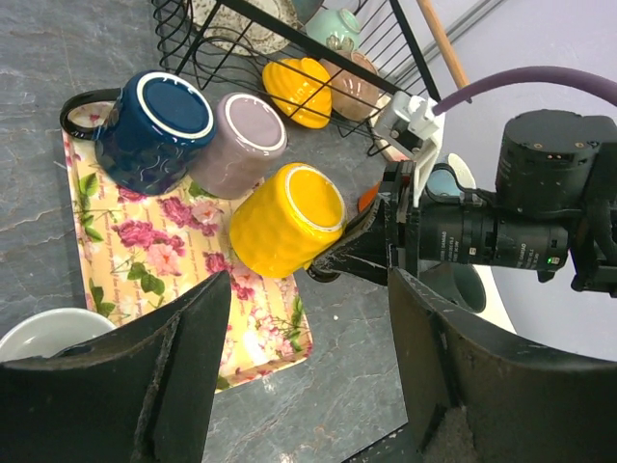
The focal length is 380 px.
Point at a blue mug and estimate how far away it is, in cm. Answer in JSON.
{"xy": [157, 127], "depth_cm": 30.7}
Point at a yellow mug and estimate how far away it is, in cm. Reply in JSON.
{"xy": [290, 221], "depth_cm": 31.6}
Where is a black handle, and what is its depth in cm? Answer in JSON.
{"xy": [75, 130], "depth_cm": 33.3}
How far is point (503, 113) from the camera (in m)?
0.803
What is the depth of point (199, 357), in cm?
10.7
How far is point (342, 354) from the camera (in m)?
0.461
